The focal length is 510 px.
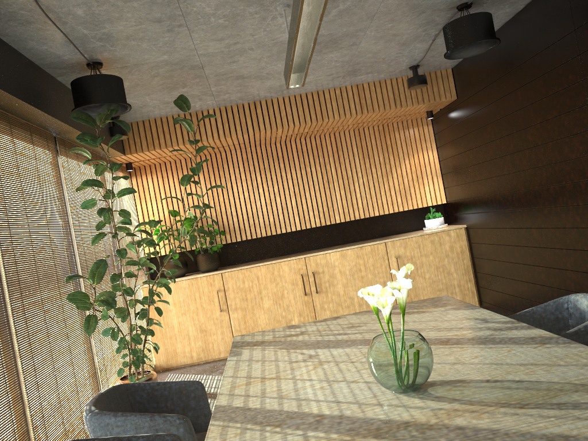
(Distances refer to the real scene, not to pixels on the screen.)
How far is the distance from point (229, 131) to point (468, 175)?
135 inches

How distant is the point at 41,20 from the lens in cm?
361

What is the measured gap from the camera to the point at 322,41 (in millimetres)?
5078

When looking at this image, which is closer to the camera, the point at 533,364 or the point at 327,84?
the point at 533,364

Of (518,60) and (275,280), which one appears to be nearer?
(518,60)

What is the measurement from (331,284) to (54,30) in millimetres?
4978

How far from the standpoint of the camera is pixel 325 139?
8170 millimetres

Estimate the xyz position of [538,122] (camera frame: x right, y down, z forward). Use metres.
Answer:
(2.53, -1.01, 5.26)

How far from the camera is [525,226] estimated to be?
5919mm

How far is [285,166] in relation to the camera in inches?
327

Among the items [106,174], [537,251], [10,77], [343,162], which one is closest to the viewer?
[10,77]

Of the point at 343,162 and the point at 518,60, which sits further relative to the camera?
the point at 343,162

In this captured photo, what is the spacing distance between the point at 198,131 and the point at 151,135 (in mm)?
639

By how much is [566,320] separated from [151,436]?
2.80 meters

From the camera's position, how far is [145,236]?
7946 millimetres

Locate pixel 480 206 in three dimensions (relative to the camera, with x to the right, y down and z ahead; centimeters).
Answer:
(257, -19, 700)

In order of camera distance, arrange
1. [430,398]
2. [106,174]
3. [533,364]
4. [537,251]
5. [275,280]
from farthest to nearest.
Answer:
[275,280] > [106,174] > [537,251] > [533,364] > [430,398]

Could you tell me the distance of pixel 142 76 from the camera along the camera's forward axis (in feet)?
16.9

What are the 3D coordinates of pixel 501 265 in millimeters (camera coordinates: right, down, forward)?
(2734, 594, 6706)

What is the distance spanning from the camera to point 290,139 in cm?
831

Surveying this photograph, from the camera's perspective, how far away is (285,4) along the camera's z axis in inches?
160

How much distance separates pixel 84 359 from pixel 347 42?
4087mm

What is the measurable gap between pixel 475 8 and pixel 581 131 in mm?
1546
